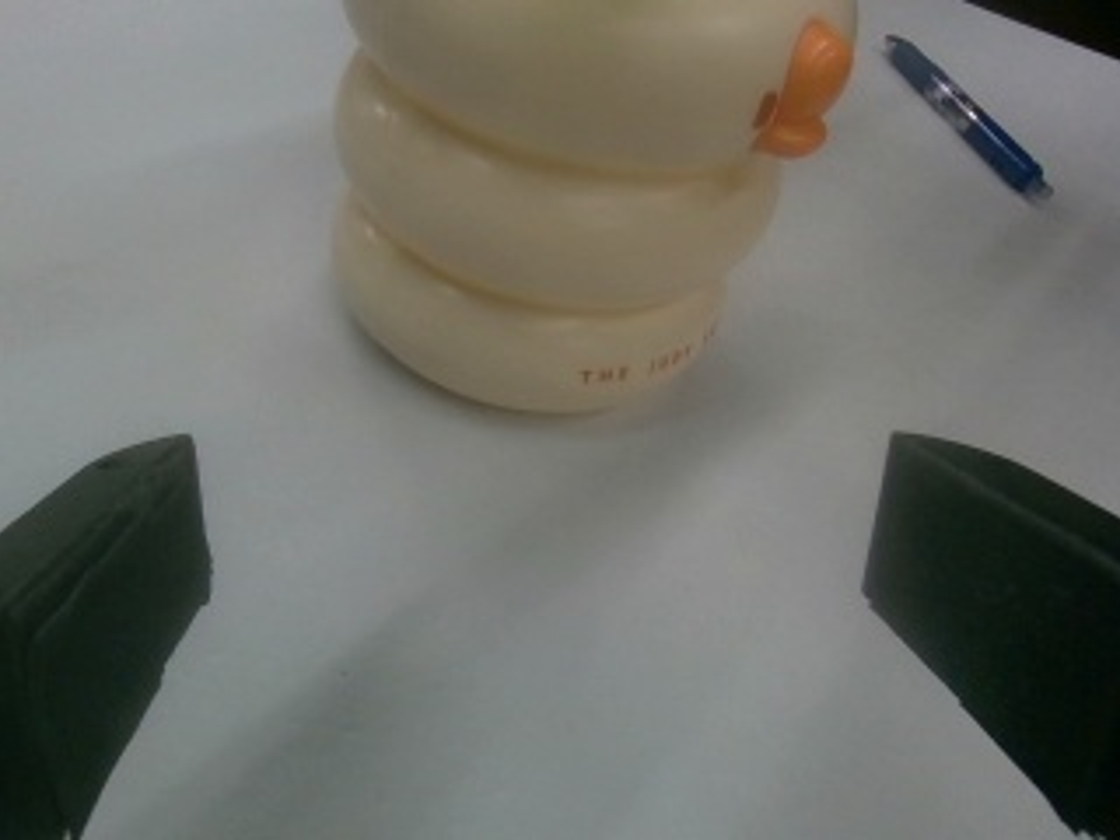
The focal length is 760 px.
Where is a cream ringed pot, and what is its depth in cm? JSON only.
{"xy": [561, 194], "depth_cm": 14.1}
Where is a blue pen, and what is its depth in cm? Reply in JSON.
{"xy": [964, 117], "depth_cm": 34.4}
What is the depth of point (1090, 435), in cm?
21.8
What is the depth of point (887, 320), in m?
0.240
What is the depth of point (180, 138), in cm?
24.8
